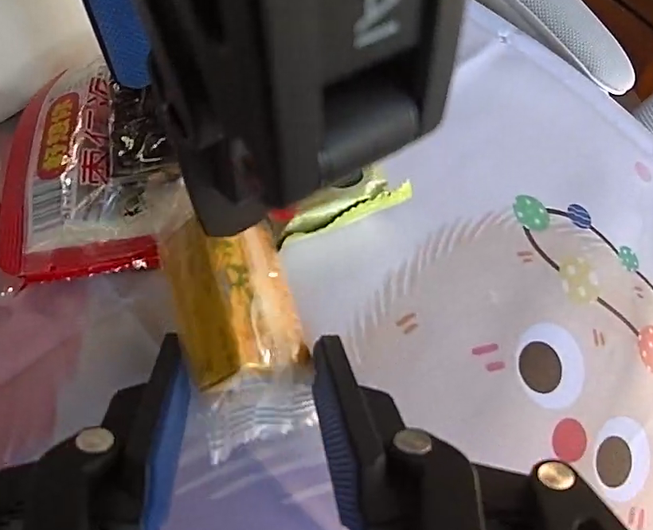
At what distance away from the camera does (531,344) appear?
5.94 inches

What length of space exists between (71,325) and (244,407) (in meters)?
0.057

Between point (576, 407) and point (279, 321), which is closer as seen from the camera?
point (279, 321)

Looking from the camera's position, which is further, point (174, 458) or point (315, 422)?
point (315, 422)

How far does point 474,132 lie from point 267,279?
127 mm

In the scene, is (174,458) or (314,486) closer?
(174,458)

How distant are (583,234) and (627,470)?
0.310ft

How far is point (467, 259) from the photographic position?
16.3 cm

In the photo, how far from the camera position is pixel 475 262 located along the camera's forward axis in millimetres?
163

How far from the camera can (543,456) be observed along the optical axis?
0.132 metres

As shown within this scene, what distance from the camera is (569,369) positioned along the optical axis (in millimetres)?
149

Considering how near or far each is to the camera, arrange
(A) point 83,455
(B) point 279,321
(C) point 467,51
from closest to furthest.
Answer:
(A) point 83,455 → (B) point 279,321 → (C) point 467,51

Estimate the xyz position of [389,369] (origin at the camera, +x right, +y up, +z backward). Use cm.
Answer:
(1.8, -3.0, -13.8)

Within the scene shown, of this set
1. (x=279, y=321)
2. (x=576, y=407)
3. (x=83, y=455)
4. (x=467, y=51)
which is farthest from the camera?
(x=467, y=51)

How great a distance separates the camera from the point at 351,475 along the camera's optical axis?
8.0cm

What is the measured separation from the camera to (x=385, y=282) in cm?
15.3

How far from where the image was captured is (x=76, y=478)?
0.065 metres

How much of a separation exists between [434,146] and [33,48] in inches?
6.25

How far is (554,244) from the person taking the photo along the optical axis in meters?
0.175

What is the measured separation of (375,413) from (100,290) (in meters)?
0.088

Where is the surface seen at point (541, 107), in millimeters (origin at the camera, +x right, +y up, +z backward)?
(111, 75, -220)

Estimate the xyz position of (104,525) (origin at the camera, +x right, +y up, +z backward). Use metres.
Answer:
(-0.033, -0.043, -0.064)
